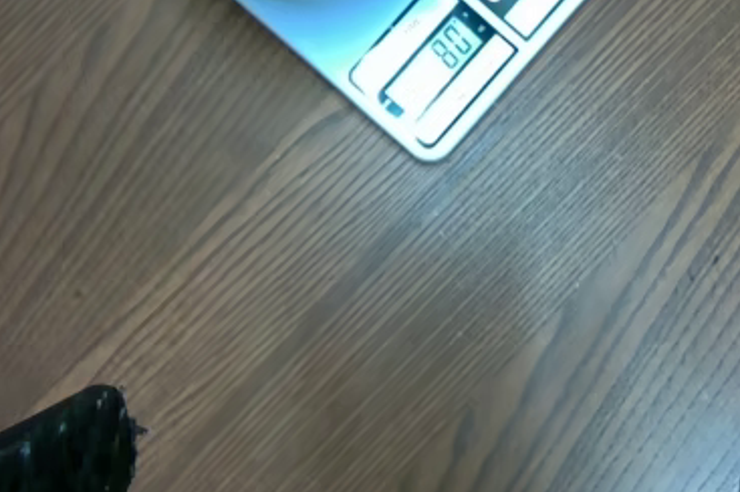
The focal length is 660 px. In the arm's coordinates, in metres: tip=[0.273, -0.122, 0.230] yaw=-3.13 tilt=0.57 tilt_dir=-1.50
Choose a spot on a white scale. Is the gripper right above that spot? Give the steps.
White scale: at (420, 33)
Going straight down, the gripper lands at: (469, 315)
Offset right in the picture ≈ -0.023 m
Offset up in the picture ≈ 0.138 m
Picture right, in the arm's axes = (cos(yaw), sin(yaw)) = (cos(-3.13), sin(-3.13)) = (-1.000, -0.012)
Picture up, in the arm's axes = (-sin(yaw), cos(yaw)) = (0.012, -1.000)
Move = offset right * picture right + offset up * picture up = -0.023 * (-1.000, -0.012) + 0.138 * (0.012, -1.000) = (0.025, -0.138) m
Target = tip + move = (0.273, -0.122) + (0.025, -0.138) = (0.298, -0.260) m
Distance to move = sqrt(0.025^2 + (-0.138)^2) = 0.140 m
Lined up (within 0.02 m)? 0.140 >= 0.02, so no
